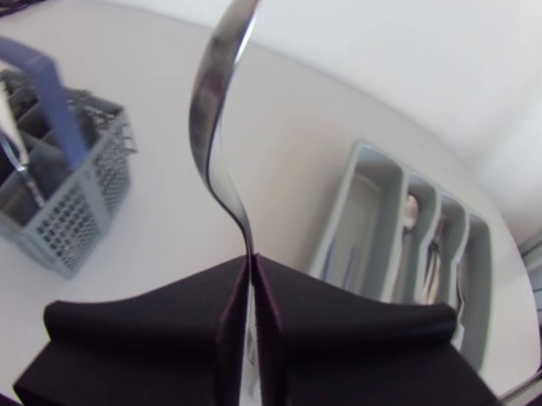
(1) Can you tell how far the spot at pixel (132,167) is from the camera?
(a) 341 millimeters
(b) 177 millimeters
Solution: (a) 341 millimeters
(2) how far between the spot at pixel (132,167) and the spot at pixel (137,263)
(a) 29 millimeters
(b) 132 millimeters
(c) 283 millimeters
(d) 61 millimeters
Solution: (b) 132 millimeters
(3) Determine whether the spot at pixel (162,110) is positioned at a distance of less than 630 millimeters from the camera.
(a) Yes
(b) No
Solution: (a) Yes
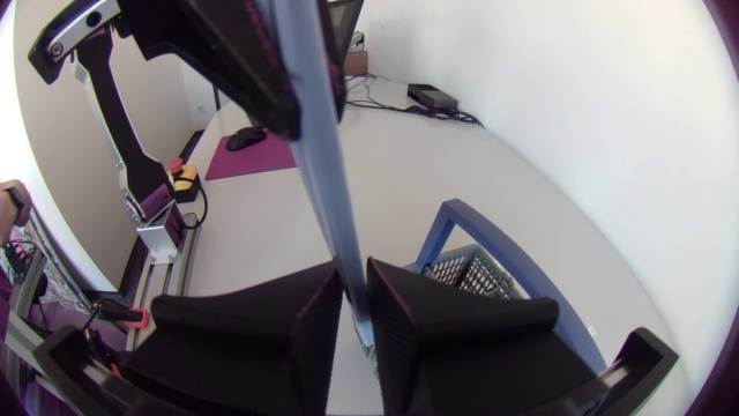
(4) Can you tell how far the spot at pixel (492,251) is from the camera?
(a) 26 millimeters
(b) 83 millimeters
(c) 148 millimeters
(d) 46 millimeters
Solution: (c) 148 millimeters
(5) how far between the spot at pixel (453,128) and the spot at pixel (515,87)
(a) 188 millimeters
(b) 269 millimeters
Solution: (b) 269 millimeters
(6) Determine whether the spot at pixel (515,87) is positioned at a distance of less than 1000 millimeters from the camera.
(a) Yes
(b) No
Solution: (a) Yes
